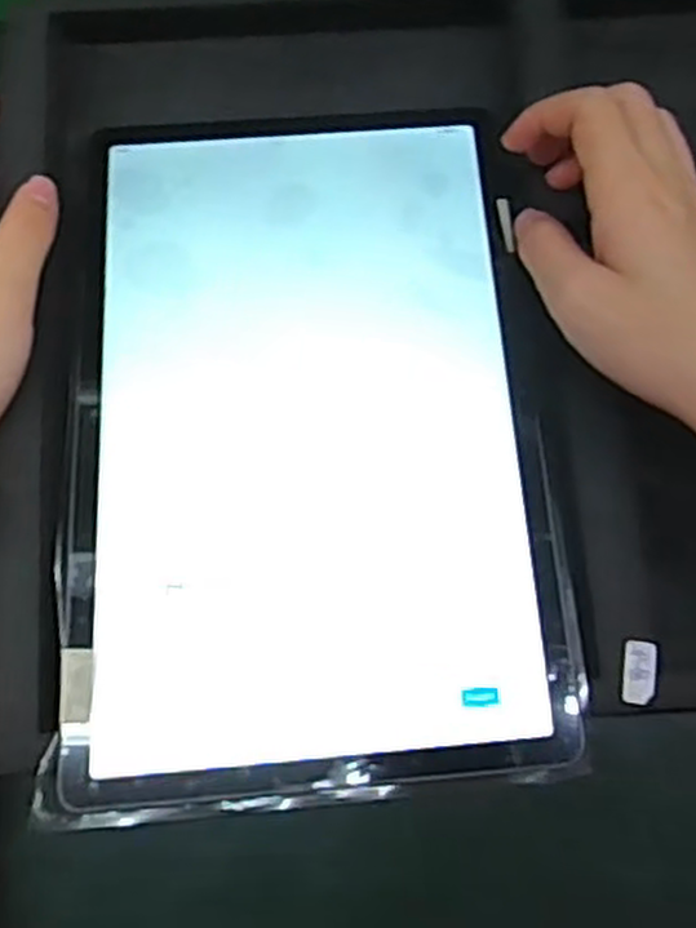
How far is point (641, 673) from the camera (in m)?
0.321
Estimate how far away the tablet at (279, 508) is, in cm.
34.8
